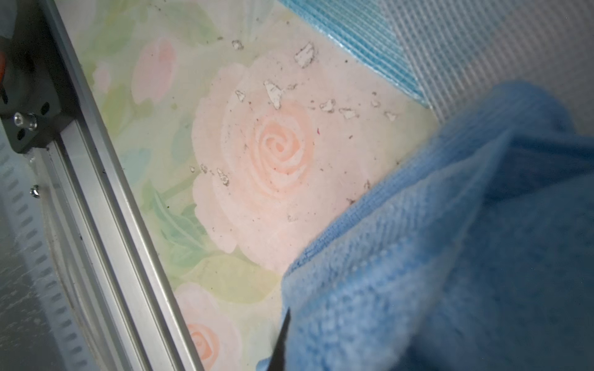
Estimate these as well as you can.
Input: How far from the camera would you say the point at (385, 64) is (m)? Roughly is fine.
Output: 0.10 metres
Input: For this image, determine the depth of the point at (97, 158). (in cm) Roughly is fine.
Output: 16 centimetres
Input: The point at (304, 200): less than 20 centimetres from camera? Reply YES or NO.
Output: YES
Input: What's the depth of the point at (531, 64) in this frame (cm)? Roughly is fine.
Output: 8 centimetres
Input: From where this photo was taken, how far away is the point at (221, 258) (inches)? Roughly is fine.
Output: 5 inches
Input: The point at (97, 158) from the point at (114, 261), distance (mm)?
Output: 74 millimetres
